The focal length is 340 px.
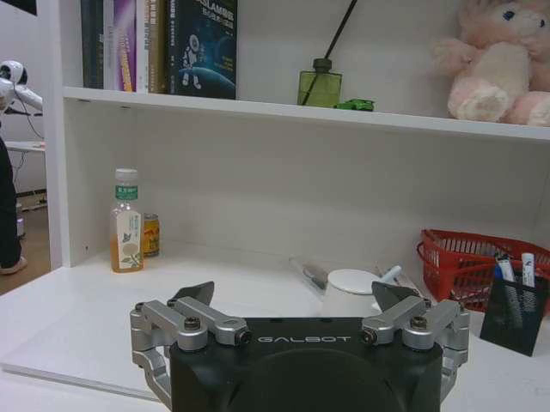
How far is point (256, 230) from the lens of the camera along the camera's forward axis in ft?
2.796

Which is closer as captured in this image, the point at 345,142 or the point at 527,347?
the point at 527,347

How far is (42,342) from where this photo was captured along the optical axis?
42.9 cm

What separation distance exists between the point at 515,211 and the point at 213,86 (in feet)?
2.379

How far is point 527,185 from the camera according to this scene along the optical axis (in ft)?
2.451

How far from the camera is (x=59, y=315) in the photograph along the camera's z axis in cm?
50.7

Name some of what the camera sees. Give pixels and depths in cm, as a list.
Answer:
- pen cup [515,312]: 52.3 cm

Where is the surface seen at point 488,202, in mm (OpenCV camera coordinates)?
(482, -20, 765)

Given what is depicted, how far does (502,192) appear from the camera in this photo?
757mm

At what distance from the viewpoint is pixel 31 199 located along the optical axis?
13.677ft

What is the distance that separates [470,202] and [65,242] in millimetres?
866

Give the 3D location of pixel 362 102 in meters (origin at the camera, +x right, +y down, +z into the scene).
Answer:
(0.141, -0.179, 0.556)

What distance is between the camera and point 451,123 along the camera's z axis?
19.75 inches

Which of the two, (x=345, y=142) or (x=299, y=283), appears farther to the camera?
(x=345, y=142)

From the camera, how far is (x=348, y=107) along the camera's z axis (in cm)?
56.6

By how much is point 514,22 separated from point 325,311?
61.2 centimetres

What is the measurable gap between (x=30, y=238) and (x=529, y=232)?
349.1 cm

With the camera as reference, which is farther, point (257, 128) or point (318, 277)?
point (257, 128)
